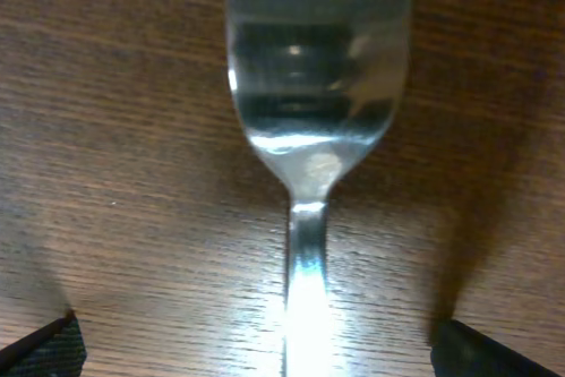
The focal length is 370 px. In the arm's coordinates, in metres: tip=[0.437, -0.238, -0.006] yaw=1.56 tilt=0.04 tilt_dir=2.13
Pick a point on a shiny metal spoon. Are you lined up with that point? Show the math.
Shiny metal spoon: pixel (318, 50)
Spot straight below the gripper: (252, 331)
Offset right in the image ~ 0.012 m
Offset up in the image ~ 0.068 m
Image right, in the arm's axes = (cos(yaw), sin(yaw)) = (cos(1.56), sin(1.56)) = (0.011, 1.000)
Image up, in the arm's axes = (-sin(yaw), cos(yaw)) = (-1.000, 0.011)
Move = offset right * image right + offset up * image up = 0.012 * (0.011, 1.000) + 0.068 * (-1.000, 0.011) = (-0.068, 0.013) m
Goal = tip + move = (0.437, -0.238) + (-0.068, 0.013) = (0.369, -0.225) m
Length of the move = sqrt((-0.068)**2 + 0.013**2) = 0.069 m
Lined up (within 0.02 m)? 0.069 >= 0.02, so no
